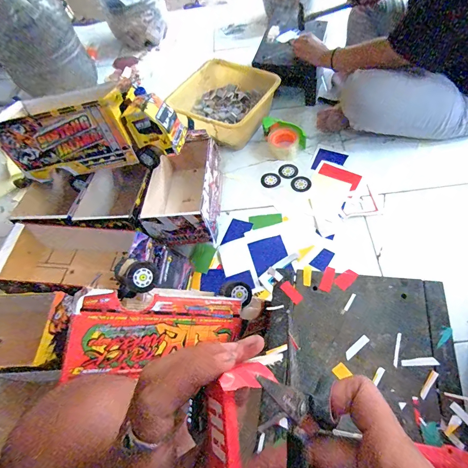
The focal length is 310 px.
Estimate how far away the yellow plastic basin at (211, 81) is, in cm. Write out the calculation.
Edge pixels: (177, 86), (252, 136)
Actual size ≈ 28.6 cm
Size in the image = √((252 - 177)² + (136 - 86)²) = 90 px
Depth = focal length × actual size / size in the image = 310 × 28.6 / 90 = 98.5 cm
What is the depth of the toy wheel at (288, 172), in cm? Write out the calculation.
Edge pixels: (278, 171), (298, 171)
Actual size ≈ 6.0 cm
Size in the image = 298 - 278 = 20 px
Depth = focal length × actual size / size in the image = 310 × 6.0 / 20 = 93.0 cm
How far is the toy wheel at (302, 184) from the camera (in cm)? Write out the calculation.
Edge pixels: (290, 183), (311, 183)
Actual size ≈ 6.1 cm
Size in the image = 311 - 290 = 21 px
Depth = focal length × actual size / size in the image = 310 × 6.1 / 21 = 90.0 cm
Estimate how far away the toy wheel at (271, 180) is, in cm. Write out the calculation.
Edge pixels: (260, 180), (281, 180)
Actual size ≈ 6.0 cm
Size in the image = 281 - 260 = 21 px
Depth = focal length × actual size / size in the image = 310 × 6.0 / 21 = 88.6 cm
